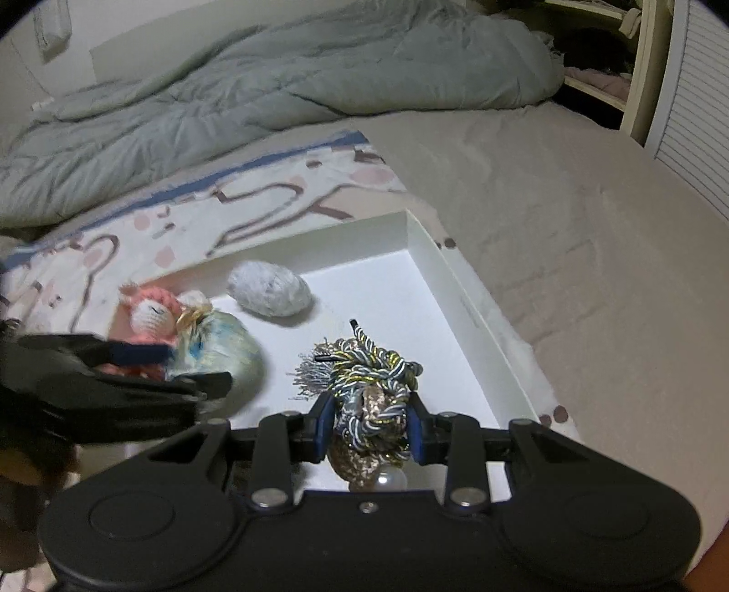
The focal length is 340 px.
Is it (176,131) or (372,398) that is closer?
(372,398)

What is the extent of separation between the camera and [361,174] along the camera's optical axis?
45.4cm

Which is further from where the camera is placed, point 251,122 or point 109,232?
point 251,122

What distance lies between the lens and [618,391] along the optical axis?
9.67 inches

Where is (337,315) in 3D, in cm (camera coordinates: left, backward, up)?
(3.1, -30.4, 0.1)

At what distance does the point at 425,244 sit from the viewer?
0.991ft

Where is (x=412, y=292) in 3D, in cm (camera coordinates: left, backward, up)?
(-3.8, -31.6, 2.2)

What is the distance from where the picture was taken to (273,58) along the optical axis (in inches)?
26.58

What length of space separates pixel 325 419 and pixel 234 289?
22.5 centimetres

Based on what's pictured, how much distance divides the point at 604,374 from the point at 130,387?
14.12 inches

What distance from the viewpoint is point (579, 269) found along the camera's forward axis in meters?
0.350

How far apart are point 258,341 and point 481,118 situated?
697 mm

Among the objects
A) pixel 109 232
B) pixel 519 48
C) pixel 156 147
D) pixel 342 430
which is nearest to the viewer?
pixel 342 430

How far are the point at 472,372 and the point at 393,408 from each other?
15.1 cm

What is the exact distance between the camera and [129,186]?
56.3cm

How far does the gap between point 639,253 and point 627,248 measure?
2.2 centimetres

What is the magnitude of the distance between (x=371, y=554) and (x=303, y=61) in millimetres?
888

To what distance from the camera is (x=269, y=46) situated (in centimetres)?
69.6

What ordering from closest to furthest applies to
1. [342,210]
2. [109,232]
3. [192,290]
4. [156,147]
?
[192,290] < [342,210] < [109,232] < [156,147]

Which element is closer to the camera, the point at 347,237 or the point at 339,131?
the point at 347,237

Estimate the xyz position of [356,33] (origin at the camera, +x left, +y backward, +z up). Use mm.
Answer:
(43, -719, 806)

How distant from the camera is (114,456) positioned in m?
0.207

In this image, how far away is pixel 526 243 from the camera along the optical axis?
382mm
